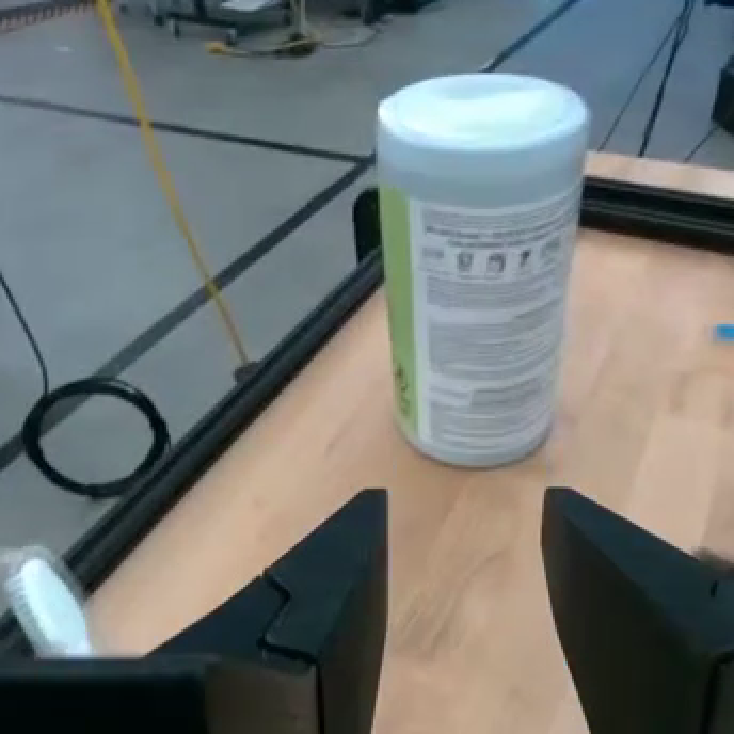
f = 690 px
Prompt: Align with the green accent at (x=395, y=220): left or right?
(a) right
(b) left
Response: b

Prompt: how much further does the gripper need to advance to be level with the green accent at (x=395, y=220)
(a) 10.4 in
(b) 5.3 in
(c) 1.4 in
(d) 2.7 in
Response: a

